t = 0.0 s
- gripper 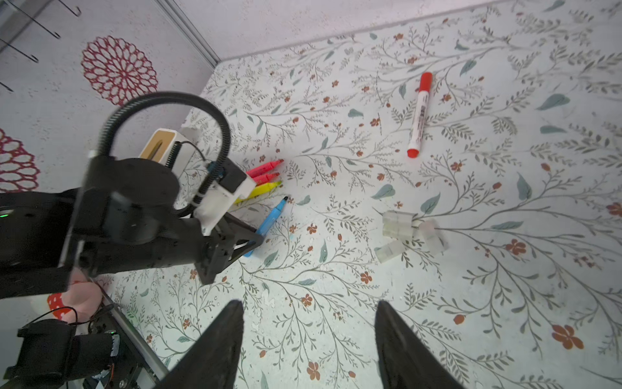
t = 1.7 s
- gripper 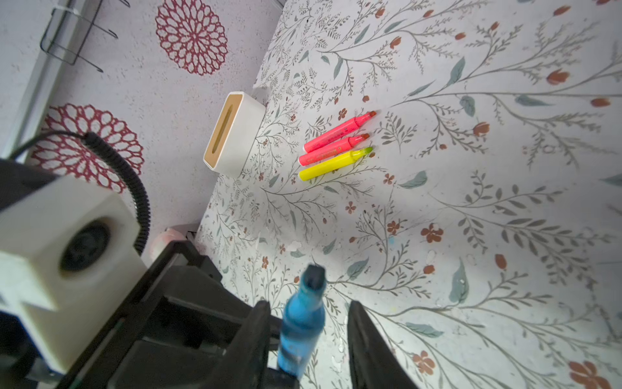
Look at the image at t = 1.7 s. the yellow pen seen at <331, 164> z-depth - 29.0 centimeters
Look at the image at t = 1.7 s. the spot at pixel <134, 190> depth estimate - 16.5 centimeters
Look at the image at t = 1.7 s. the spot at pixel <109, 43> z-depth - 48.4 centimeters
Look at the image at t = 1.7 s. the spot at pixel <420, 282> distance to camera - 18.9 centimeters
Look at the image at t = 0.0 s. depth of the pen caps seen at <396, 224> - 28.0 centimeters
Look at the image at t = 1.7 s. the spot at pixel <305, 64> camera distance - 43.6 centimeters
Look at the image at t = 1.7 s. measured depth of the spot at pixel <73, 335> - 9.7 centimeters
